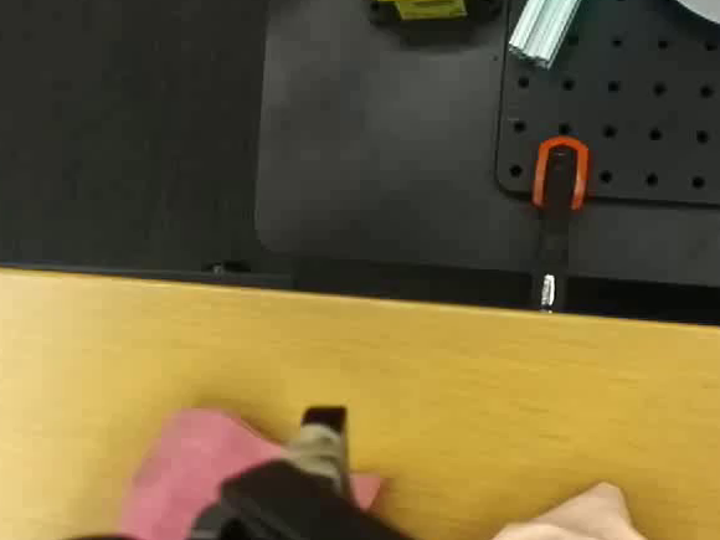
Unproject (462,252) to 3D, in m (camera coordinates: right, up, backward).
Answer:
(0.056, 0.009, -0.498)

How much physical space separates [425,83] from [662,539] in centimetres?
26.7

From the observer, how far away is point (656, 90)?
471 mm

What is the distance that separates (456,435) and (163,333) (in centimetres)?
14.1

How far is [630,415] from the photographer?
379 mm

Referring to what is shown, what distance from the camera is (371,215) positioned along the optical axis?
510 millimetres

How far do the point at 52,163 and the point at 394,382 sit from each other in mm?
1066

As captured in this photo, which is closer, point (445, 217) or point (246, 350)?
point (246, 350)

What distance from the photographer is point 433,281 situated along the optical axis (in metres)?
0.516

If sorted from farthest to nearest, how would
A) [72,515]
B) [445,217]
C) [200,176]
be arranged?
1. [200,176]
2. [445,217]
3. [72,515]

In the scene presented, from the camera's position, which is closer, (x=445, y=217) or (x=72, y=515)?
(x=72, y=515)

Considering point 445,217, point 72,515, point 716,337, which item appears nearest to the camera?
point 716,337

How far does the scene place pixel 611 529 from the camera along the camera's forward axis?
350mm

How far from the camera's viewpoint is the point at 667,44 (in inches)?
18.52

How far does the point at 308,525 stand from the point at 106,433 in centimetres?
34.7

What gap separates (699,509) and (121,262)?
3.505ft

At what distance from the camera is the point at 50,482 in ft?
1.426

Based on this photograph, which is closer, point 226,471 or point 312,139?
point 226,471

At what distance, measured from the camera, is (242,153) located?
128.2cm

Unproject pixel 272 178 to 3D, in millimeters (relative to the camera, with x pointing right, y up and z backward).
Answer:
(-49, 52, -527)

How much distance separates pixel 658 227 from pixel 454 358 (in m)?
0.151

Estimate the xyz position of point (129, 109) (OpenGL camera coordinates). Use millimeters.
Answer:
(-321, 224, -1320)

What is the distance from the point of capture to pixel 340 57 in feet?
1.688
